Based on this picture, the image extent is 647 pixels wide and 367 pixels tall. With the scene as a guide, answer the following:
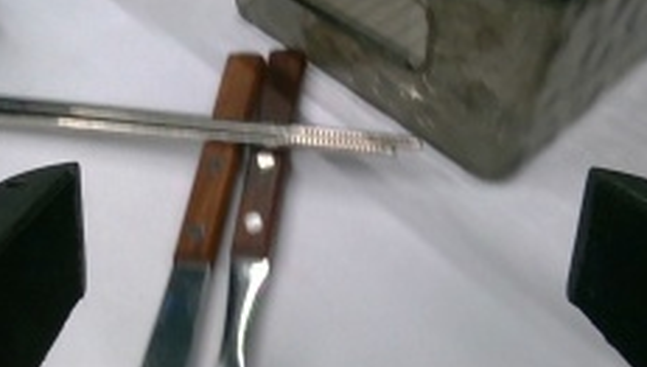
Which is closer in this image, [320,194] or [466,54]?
[466,54]

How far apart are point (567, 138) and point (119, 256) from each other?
164 mm

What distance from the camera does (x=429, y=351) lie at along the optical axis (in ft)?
0.593

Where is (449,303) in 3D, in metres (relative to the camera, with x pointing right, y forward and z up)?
(0.037, 0.189, -0.036)

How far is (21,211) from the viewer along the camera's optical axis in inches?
2.88

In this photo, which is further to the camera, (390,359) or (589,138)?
(589,138)

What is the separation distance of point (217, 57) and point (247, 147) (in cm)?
6.6

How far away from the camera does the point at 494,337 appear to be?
0.183m

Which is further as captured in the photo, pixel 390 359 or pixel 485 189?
pixel 485 189

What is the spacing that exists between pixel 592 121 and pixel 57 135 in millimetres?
207

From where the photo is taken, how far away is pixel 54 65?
265 millimetres

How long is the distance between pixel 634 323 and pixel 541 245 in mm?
117

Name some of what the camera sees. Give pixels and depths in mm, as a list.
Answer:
- shiny chopsticks [119, 116]: 226 mm

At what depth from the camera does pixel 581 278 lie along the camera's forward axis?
0.324ft

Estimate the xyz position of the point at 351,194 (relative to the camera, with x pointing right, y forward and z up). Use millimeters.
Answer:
(9, 216, -4)

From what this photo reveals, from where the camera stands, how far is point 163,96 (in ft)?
0.821

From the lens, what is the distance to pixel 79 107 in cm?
23.1

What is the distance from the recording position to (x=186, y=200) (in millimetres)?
216
